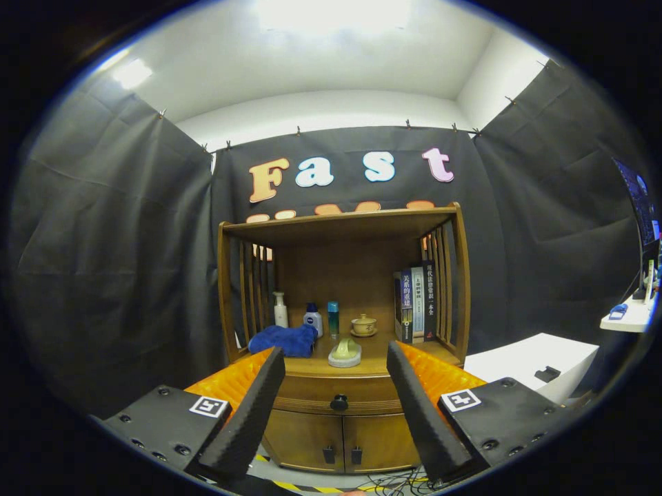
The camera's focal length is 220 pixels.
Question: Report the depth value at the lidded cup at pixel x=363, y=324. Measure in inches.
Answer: about 28.8 in

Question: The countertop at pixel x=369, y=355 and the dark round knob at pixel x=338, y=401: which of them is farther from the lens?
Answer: the countertop

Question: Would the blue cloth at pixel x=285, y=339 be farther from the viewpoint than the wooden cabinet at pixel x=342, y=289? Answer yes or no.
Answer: no

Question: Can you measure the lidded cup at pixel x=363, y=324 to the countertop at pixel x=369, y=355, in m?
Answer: about 0.168 m

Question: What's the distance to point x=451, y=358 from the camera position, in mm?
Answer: about 428 mm

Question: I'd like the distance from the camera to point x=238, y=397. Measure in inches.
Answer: about 3.0 in

